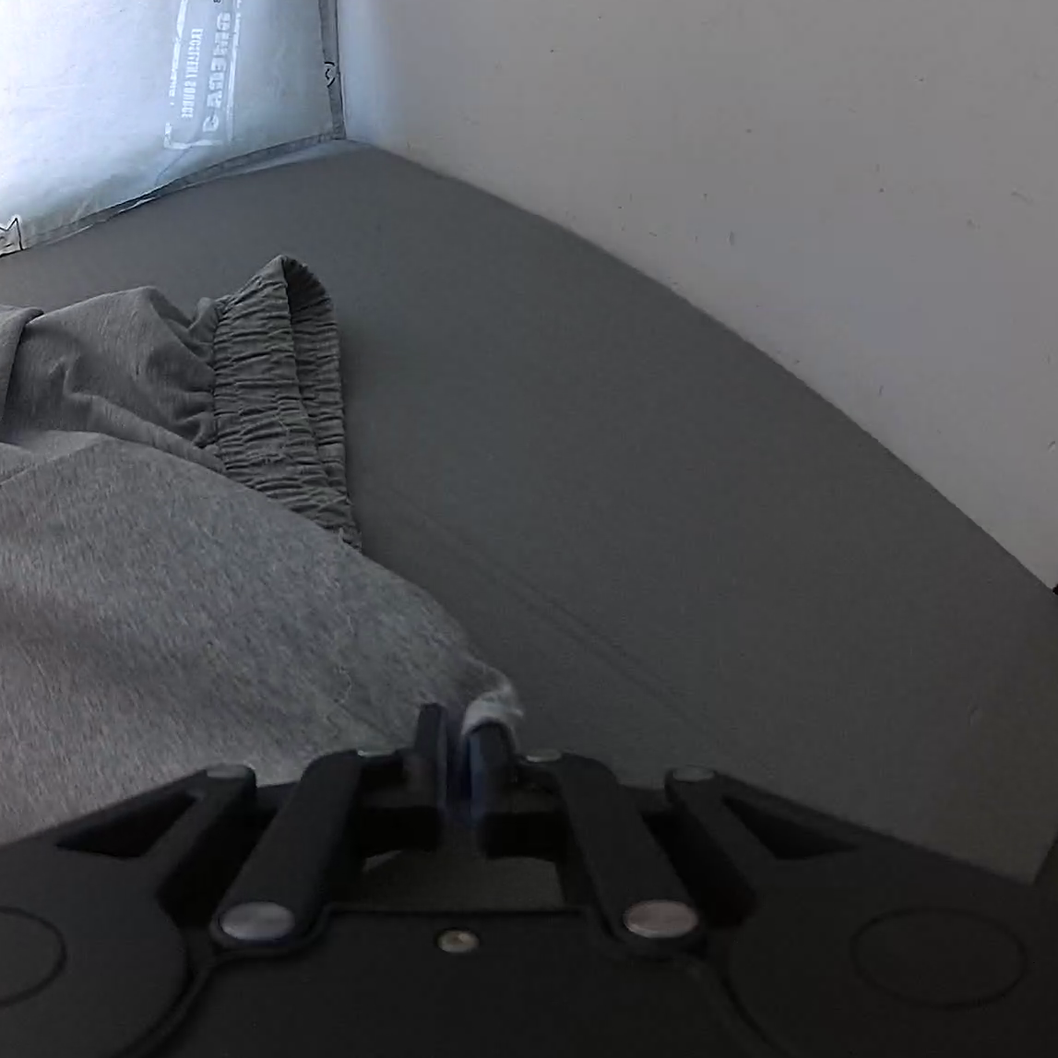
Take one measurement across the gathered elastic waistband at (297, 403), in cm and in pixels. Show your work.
Real size ≈ 6.3 cm
Opposite edges: (214, 413), (343, 399)
Apparent size = √((343 - 214)² + (413 - 399)²) = 130 px
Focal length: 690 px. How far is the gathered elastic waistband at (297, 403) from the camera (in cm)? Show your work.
Depth = focal length · real size / apparent size = 690 · 6.3 / 130 = 33.4 cm
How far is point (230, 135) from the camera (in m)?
0.54
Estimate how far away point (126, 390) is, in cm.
30.8
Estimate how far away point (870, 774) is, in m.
0.22
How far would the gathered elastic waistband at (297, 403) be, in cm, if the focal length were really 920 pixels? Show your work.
Depth = focal length · real size / apparent size = 920 · 6.3 / 130 = 44.6 cm
